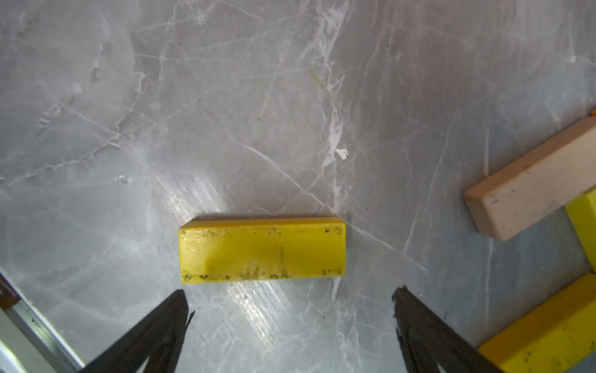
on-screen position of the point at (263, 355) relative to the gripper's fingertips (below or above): below
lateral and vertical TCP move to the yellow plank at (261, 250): 0.017 m to the left, 0.007 m up
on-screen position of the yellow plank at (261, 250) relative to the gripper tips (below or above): above
